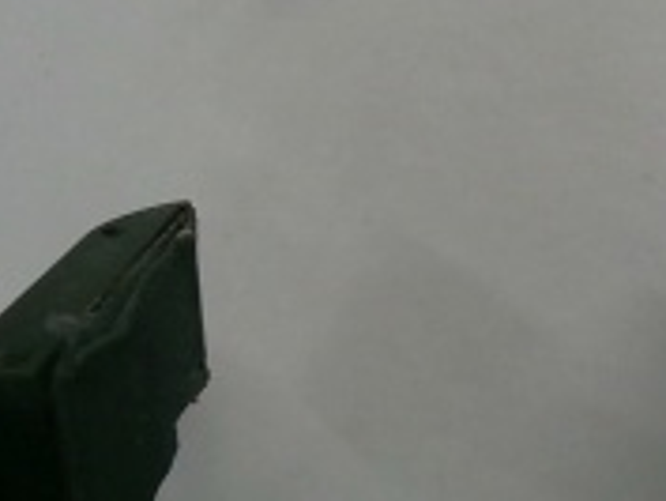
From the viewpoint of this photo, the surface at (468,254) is 12.8 cm away.
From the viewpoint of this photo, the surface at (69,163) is 14.5 cm away.
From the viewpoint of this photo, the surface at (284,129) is 14.1 cm away.
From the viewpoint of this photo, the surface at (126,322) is 7.7 cm away.
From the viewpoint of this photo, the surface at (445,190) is 13.2 cm away.
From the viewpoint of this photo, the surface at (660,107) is 13.1 cm away.
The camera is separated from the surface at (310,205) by 13.5 cm.
